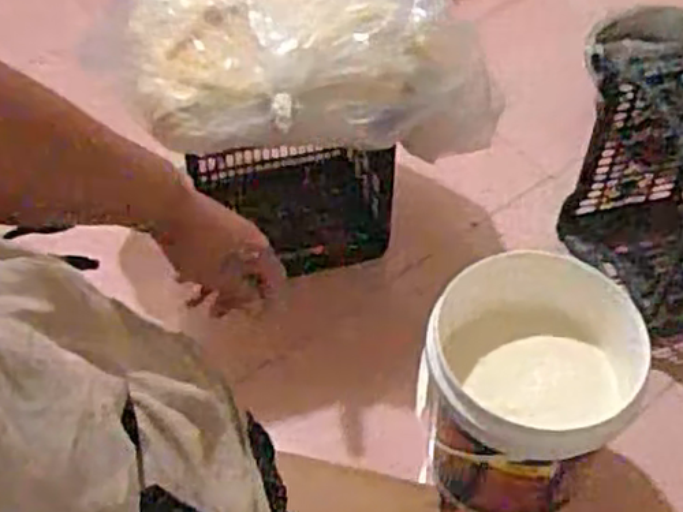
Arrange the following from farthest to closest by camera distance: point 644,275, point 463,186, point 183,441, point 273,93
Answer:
point 463,186, point 644,275, point 273,93, point 183,441

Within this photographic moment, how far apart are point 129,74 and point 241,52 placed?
0.17m

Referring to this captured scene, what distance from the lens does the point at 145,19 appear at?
1422mm

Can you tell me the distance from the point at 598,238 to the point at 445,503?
65.6 centimetres

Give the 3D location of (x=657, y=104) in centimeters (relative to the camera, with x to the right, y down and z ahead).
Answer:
(59.4, -28.4, 165.9)

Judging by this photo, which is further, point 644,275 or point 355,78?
point 644,275

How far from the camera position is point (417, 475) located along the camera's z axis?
1519 mm

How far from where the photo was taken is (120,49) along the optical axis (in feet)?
4.58

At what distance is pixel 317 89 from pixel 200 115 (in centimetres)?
17.7

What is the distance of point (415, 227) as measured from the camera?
182.7 centimetres

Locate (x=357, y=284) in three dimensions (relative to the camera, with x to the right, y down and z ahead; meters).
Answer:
(0.034, 0.055, 1.775)

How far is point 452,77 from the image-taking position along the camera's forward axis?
1.39 metres

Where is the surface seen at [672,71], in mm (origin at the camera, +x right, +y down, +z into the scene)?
(614, -341, 1632)

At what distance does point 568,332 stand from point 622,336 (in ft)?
0.27

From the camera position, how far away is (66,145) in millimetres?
541

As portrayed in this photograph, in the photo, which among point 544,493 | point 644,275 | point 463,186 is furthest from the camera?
point 463,186

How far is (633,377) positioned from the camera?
137.0cm

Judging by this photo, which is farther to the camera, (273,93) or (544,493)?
(544,493)

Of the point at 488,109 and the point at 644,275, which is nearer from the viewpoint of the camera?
the point at 488,109

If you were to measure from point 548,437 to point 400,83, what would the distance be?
565 mm

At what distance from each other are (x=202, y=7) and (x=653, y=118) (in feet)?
2.79

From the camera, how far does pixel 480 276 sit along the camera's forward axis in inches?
56.37

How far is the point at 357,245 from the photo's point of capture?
181.0 cm
